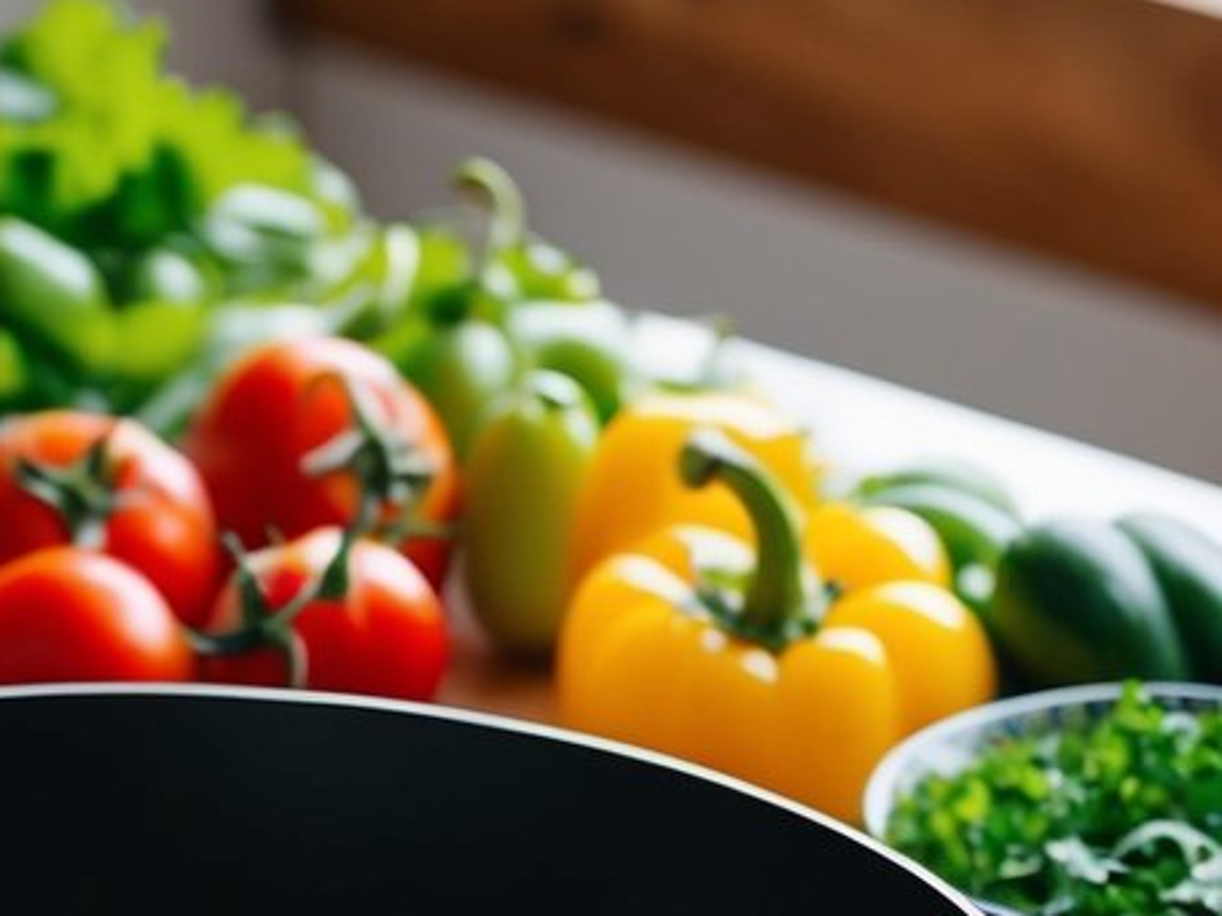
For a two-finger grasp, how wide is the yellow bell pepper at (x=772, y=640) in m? 0.09 metres
